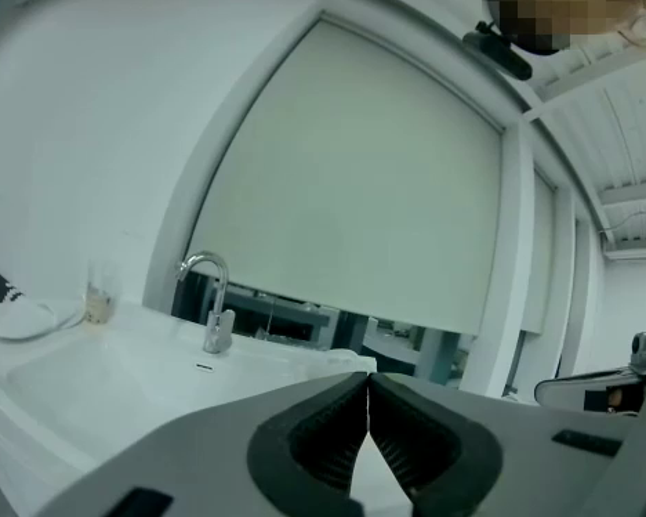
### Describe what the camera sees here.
A gripper with dark ribbed fingers points into a bright white room, with a white sink and a chrome faucet on the left. Behind the sink is a big window mostly covered by a pale blind, with a strip of glass showing below it. More windows run off to the right under a white beamed ceiling, and part of a person's head, blurred out, is at the top right.

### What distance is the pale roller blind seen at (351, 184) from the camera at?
86.6 centimetres.

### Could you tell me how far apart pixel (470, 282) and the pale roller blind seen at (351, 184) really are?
84.1 centimetres.

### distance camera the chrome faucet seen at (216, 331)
49.2 centimetres.

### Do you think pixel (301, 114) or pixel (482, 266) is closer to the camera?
Pixel (301, 114).

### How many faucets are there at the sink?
There is one faucet.

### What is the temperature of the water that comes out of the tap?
The photo can't show how warm or cold the water is.

